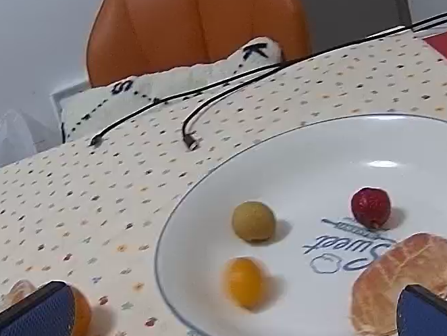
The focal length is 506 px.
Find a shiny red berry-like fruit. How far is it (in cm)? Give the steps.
Pixel: (370, 207)
Edges: (370, 187), (370, 230)
Span in pixels = 230 - 187 = 43 px
Actual span: about 2.6 cm
Depth = focal length * actual span / span in pixels = 506 * 2.6 / 43 = 30.6 cm
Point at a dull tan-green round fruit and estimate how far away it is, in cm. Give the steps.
Pixel: (253, 220)
Edges: (231, 222), (276, 222)
Span in pixels = 276 - 231 = 45 px
Actual span: about 2.8 cm
Depth = focal length * actual span / span in pixels = 506 * 2.8 / 45 = 31.5 cm
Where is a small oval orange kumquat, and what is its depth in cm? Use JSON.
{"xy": [244, 282], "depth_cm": 26.8}
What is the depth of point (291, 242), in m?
0.308
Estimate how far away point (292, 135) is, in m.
0.358
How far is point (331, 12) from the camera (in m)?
1.763
